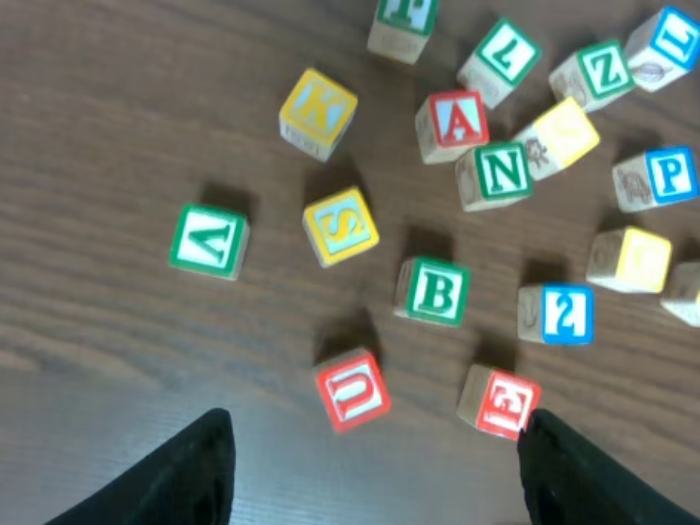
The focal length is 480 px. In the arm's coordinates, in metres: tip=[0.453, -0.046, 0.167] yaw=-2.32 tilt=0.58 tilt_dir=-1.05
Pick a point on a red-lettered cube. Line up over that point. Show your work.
Red-lettered cube: at (352, 390)
Spot straight below the gripper: (312, 357)
Error right in the picture ≈ 0.017 m
Error up in the picture ≈ -0.014 m
Picture right, in the arm's axes = (cos(yaw), sin(yaw)) = (cos(-2.32), sin(-2.32)) = (-0.681, -0.732)
Picture up, in the arm's axes = (-sin(yaw), cos(yaw)) = (0.732, -0.681)
Move = error right × picture right + error up × picture up = 0.017 × (-0.681, -0.732) + (-0.014) × (0.732, -0.681) = (-0.022, -0.003) m
New position = tip + move = (0.453, -0.046) + (-0.022, -0.003) = (0.431, -0.049) m
Distance to move = √((-0.022)² + (-0.003)²) = 0.022 m
Already lined up (within 0.02 m)? 0.022 ≥ 0.02, so no
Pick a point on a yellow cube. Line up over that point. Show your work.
Yellow cube: at (629, 260)
Spot straight below the gripper: (312, 357)
Error right in the picture ≈ 0.170 m
Error up in the picture ≈ 0.053 m
Picture right, in the arm's axes = (cos(yaw), sin(yaw)) = (cos(-2.32), sin(-2.32)) = (-0.681, -0.732)
Picture up, in the arm's axes = (-sin(yaw), cos(yaw)) = (0.732, -0.681)
Move = error right × picture right + error up × picture up = 0.170 × (-0.681, -0.732) + 0.053 × (0.732, -0.681) = (-0.077, -0.161) m
New position = tip + move = (0.453, -0.046) + (-0.077, -0.161) = (0.376, -0.207) m
Distance to move = √((-0.077)² + (-0.161)²) = 0.178 m
Already lined up (within 0.02 m)? 0.178 ≥ 0.02, so no
